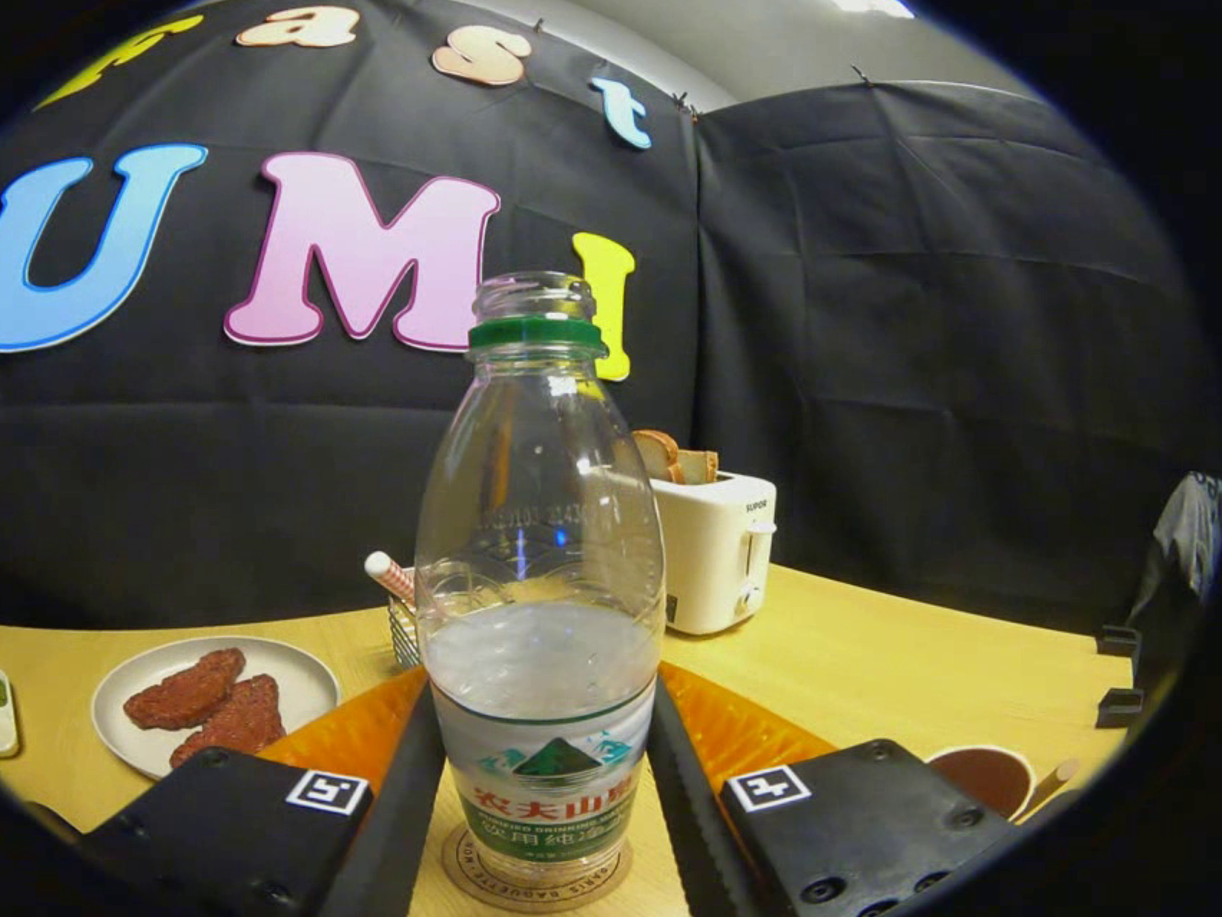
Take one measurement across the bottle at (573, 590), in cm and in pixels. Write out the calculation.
Actual size ≈ 5.6 cm
Edges: (415, 590), (664, 590)
Apparent size = 664 - 415 = 249 px
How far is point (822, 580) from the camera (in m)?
0.587
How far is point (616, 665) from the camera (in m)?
0.093
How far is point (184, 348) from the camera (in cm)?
34.4
